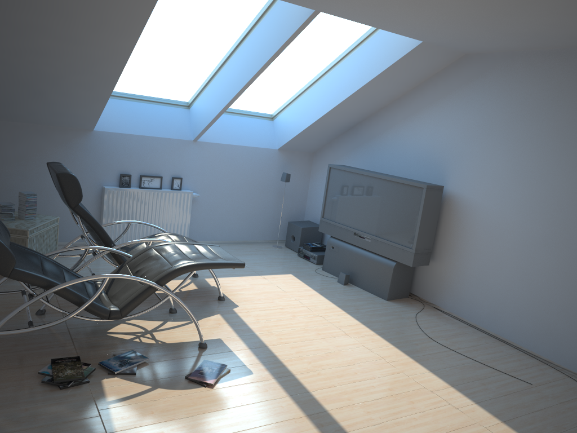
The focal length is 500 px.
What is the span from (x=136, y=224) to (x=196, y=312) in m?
2.38

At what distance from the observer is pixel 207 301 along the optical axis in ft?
17.0

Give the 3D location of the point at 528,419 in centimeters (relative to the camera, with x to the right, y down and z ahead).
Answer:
(177, 150, 370)

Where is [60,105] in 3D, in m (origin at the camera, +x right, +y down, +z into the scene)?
(-2.56, -1.25, 5.61)

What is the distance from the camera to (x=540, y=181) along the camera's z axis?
16.0 ft

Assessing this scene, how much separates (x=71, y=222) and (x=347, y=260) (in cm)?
360

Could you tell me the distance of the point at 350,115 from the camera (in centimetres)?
688

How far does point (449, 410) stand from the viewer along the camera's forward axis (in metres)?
3.67

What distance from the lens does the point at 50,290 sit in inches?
134

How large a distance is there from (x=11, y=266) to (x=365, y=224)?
4.13 meters

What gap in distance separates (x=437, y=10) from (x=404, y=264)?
285cm

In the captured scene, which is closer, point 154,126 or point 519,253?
point 519,253

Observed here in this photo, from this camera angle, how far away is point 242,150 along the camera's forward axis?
746 centimetres

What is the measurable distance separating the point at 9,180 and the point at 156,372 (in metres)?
3.66

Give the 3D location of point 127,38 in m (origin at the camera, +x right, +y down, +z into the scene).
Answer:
(-1.48, -1.63, 4.59)

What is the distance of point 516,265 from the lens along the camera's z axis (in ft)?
16.6

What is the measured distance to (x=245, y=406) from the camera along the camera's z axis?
337 cm

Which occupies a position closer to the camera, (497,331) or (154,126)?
(497,331)

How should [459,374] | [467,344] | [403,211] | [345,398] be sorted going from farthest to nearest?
[403,211] → [467,344] → [459,374] → [345,398]

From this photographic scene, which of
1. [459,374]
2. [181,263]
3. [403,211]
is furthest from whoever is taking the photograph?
[403,211]

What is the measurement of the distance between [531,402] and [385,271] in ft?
7.62

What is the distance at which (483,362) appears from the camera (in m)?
4.59
